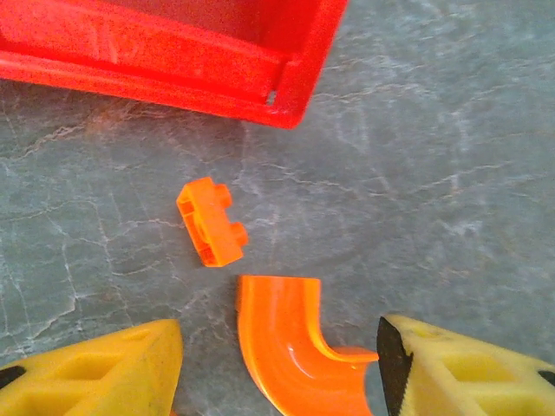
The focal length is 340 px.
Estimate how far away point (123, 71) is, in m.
0.115
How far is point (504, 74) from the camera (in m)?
0.247
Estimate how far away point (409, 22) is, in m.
0.219
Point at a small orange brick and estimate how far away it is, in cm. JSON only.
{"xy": [211, 221], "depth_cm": 12.1}
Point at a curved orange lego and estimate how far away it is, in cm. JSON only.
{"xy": [290, 347], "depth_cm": 14.3}
